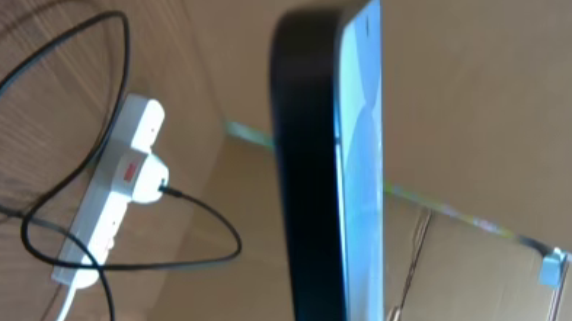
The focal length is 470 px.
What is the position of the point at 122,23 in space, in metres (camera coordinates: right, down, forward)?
(-0.146, -0.123, 0.455)

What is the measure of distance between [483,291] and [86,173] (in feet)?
2.50

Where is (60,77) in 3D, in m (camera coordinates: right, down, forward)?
(-0.174, -0.064, 0.393)

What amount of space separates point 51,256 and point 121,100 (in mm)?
164

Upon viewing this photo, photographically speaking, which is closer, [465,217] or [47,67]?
[47,67]

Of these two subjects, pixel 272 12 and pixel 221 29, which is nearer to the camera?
pixel 272 12

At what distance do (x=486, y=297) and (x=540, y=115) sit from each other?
53.5 cm

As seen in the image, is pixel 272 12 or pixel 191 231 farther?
pixel 191 231

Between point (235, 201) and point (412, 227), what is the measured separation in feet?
1.18

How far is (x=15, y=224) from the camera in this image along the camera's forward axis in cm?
39.7

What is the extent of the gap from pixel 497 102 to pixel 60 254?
47.4 cm

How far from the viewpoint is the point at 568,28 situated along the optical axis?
14.31 inches

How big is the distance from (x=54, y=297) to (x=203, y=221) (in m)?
0.45

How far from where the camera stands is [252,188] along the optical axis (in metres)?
0.96

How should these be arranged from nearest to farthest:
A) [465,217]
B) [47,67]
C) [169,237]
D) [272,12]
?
[47,67] < [272,12] < [169,237] < [465,217]

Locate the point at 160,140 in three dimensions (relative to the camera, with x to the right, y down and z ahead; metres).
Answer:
(-0.160, -0.025, 0.639)

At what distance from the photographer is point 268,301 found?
896 millimetres

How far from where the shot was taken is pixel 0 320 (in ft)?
1.38

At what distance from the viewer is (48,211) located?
438 millimetres

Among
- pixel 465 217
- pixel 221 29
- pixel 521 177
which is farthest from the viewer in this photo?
pixel 465 217

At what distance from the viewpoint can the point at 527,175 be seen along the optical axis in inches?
24.89

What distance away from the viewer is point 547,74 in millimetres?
424

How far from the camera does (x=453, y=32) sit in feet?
1.40
